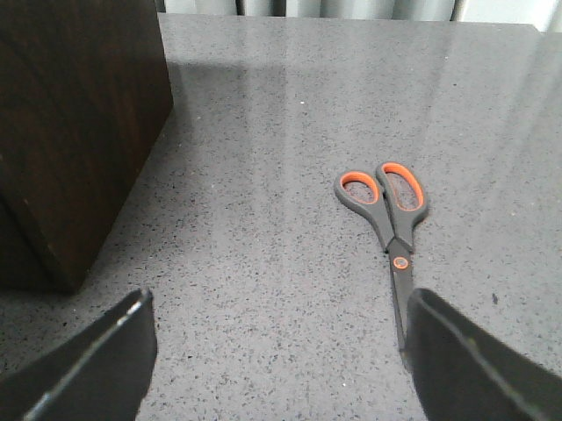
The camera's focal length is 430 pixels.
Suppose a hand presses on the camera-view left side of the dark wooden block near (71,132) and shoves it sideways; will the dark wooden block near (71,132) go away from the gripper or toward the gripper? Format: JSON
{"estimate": "toward the gripper"}

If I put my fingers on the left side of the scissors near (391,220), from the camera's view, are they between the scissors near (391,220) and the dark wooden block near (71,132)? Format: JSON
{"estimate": "yes"}

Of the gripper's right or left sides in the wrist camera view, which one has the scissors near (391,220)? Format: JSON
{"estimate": "right"}

